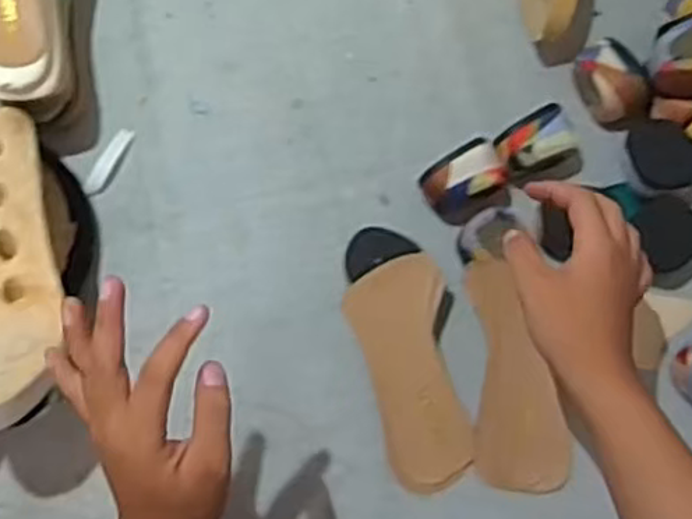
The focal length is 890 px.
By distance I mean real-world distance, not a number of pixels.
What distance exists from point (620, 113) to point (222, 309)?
13.52 inches

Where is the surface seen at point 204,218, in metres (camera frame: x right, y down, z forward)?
(-0.113, -0.033, 0.705)

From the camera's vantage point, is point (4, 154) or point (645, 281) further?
point (4, 154)

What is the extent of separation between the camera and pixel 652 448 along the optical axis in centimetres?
47.0

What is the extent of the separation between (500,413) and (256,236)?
230 millimetres

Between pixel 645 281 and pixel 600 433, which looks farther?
pixel 645 281

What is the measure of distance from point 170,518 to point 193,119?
380 millimetres

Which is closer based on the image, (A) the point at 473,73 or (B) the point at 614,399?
(B) the point at 614,399

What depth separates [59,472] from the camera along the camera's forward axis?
0.626m

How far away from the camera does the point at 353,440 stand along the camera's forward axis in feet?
2.111

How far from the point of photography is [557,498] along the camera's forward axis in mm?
621

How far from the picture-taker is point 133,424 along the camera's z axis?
43.2 centimetres

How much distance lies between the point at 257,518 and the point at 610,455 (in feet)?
0.856

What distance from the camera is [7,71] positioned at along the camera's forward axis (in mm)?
624

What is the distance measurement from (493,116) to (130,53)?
12.10 inches

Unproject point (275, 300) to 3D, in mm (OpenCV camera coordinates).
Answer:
(-54, 32, 681)

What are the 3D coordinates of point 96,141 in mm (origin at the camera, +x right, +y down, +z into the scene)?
(-202, -95, 715)

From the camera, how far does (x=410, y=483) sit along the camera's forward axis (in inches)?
24.87

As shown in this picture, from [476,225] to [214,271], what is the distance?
204mm

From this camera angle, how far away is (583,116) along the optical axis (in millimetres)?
717

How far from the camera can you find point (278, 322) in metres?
0.675

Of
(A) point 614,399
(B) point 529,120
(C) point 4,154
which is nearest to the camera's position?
(A) point 614,399

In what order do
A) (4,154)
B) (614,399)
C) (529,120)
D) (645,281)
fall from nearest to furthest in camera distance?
(614,399) < (645,281) < (4,154) < (529,120)
